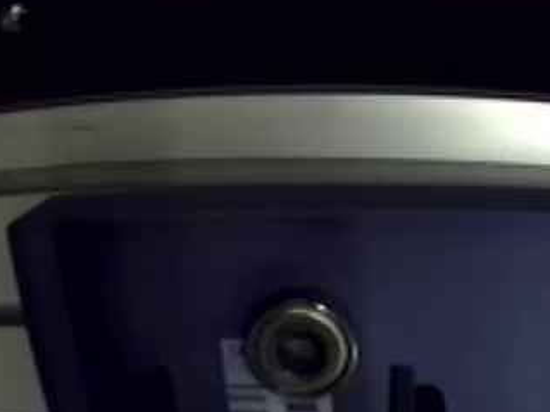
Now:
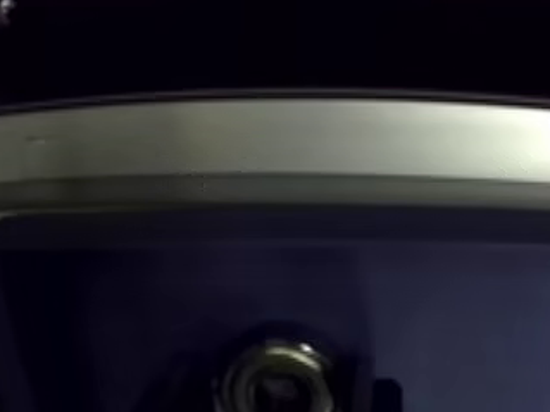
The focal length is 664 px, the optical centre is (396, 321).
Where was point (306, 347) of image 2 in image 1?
[321, 306]
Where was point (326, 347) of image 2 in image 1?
[338, 307]
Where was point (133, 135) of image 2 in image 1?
[169, 125]
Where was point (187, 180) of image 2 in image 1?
[216, 164]
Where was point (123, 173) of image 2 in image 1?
[160, 158]
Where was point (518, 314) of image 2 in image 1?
[507, 280]
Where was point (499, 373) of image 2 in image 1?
[491, 333]
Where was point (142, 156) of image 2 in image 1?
[177, 143]
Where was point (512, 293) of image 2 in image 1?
[502, 261]
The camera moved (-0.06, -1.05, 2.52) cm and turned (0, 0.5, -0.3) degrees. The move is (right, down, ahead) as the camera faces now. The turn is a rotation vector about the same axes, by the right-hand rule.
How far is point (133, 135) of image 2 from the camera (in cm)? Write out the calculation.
Match in image 1: (169, 125)
Lens distortion: too large to triangulate
Depth by eye: about 16.0 cm
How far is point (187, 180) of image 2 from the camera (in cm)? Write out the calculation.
Match in image 1: (216, 164)
Lens distortion: too large to triangulate
Depth by eye: about 16.9 cm
